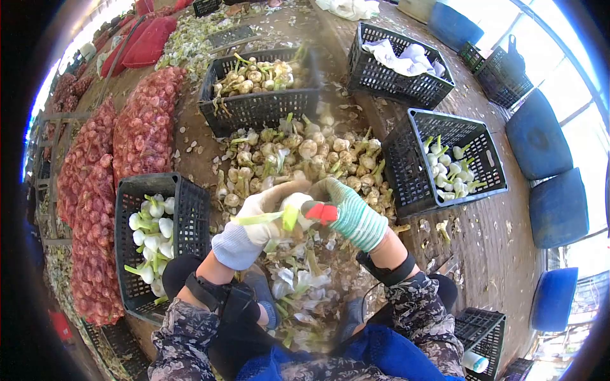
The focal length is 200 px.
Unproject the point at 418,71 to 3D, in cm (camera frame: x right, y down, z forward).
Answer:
(35.4, -45.7, 55.4)

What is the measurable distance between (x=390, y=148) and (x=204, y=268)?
2.119 feet

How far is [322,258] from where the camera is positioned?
2.177ft

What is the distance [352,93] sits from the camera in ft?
2.883

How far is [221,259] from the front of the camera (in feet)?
0.745

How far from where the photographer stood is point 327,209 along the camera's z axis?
243mm

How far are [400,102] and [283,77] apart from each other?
1.759 feet

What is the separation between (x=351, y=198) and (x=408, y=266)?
130mm

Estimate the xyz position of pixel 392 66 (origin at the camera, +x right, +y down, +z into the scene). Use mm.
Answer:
(236, -434, 525)

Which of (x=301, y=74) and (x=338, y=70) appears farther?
(x=338, y=70)

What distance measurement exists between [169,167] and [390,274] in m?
0.865

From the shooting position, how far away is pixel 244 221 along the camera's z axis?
0.199 m

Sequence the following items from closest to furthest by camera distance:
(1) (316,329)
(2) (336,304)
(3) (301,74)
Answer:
(1) (316,329)
(2) (336,304)
(3) (301,74)

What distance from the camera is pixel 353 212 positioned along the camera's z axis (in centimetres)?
25.1

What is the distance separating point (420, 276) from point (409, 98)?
0.808 metres

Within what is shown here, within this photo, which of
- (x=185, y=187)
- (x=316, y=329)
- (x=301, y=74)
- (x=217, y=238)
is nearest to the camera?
(x=217, y=238)

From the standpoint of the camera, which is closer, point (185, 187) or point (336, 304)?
point (185, 187)

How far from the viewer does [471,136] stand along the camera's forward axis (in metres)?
0.643

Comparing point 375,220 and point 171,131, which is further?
point 171,131

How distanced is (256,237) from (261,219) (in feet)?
0.141

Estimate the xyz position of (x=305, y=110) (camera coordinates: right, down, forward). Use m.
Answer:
(-0.066, -0.317, 0.687)

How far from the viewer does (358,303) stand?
1.925 ft

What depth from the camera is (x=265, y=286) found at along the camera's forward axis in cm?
55.6
